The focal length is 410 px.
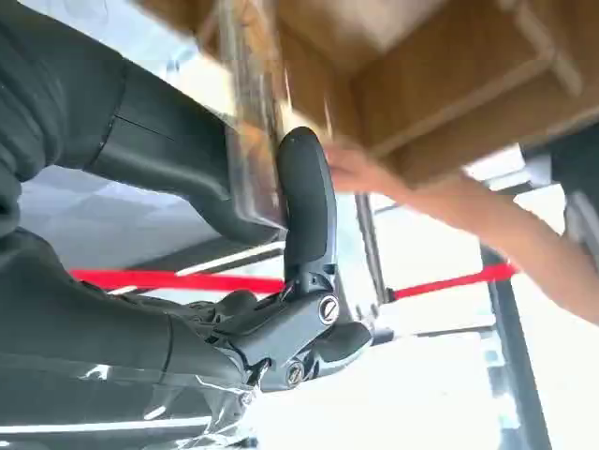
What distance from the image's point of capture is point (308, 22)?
0.205 m

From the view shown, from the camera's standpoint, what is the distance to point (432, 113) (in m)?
0.203

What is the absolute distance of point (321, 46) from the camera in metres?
0.219

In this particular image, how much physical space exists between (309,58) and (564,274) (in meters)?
0.611

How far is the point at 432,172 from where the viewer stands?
0.222m

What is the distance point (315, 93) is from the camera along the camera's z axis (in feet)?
0.699

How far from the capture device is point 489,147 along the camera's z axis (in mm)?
204

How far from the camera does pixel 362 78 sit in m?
0.235

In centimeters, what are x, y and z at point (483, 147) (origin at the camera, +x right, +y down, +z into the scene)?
(9.4, -4.0, 20.6)

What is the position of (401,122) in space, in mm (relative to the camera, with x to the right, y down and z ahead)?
(55, -55, 215)

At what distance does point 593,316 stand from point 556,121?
631mm

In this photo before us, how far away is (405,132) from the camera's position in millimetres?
214
